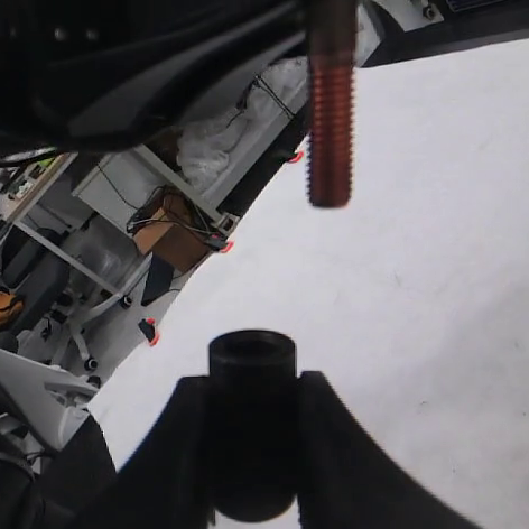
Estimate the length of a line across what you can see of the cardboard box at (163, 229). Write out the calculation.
Physical span ≈ 29.4 cm
Edges: (152, 207), (185, 270)
Apparent span = √((185 - 152)² + (270 - 207)²) = 71 px
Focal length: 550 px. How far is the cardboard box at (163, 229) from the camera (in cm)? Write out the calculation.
Distance = focal length × physical span / apparent span = 550 × 29.4 / 71 = 227.7 cm
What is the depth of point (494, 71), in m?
0.551
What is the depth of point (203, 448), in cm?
9.1
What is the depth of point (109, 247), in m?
2.966
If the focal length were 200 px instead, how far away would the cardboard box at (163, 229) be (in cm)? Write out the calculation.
Distance = focal length × physical span / apparent span = 200 × 29.4 / 71 = 82.8 cm
